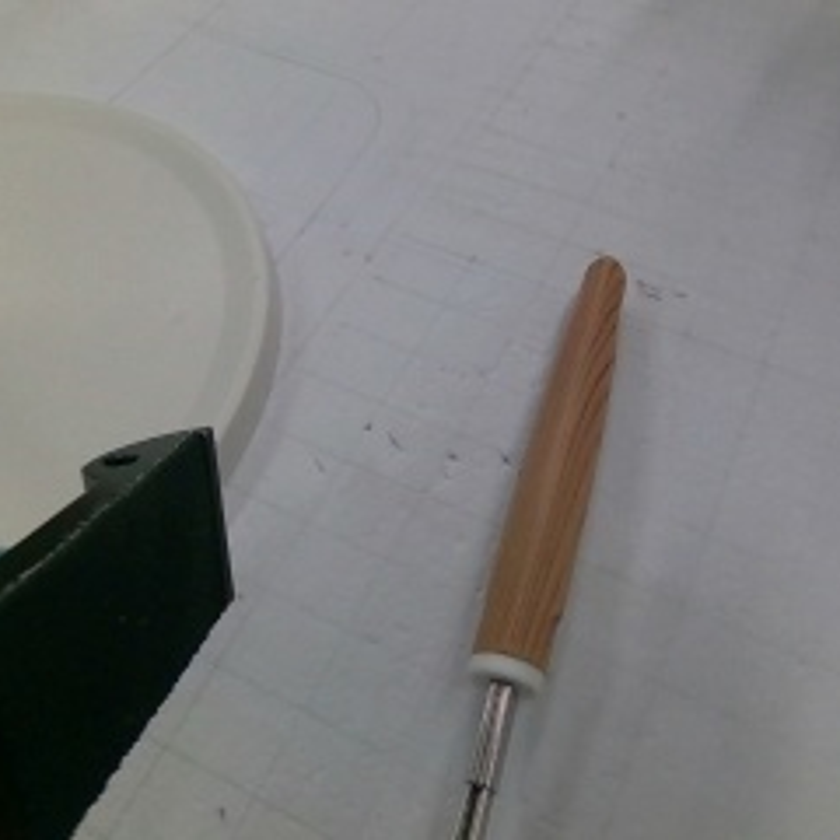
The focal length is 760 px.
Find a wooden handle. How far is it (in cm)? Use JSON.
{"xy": [544, 519], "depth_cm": 17.4}
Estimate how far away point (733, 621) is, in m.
0.185
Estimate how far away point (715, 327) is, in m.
0.233
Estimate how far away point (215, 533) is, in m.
0.090
